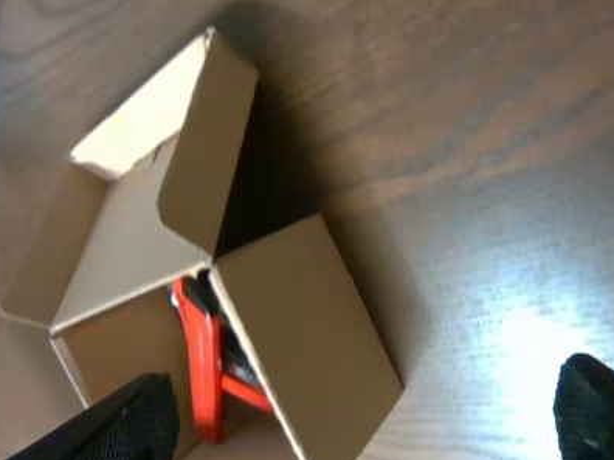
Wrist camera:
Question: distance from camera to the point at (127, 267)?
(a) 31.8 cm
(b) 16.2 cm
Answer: (a)

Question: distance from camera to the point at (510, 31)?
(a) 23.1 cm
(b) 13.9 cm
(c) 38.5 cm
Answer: (a)

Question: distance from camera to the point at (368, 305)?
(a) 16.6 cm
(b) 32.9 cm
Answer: (b)

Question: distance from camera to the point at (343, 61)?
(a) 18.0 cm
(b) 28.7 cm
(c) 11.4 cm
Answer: (b)

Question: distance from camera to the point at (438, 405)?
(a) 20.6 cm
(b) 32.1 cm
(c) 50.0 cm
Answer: (b)

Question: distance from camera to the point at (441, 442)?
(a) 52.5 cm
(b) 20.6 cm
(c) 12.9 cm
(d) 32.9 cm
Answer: (d)

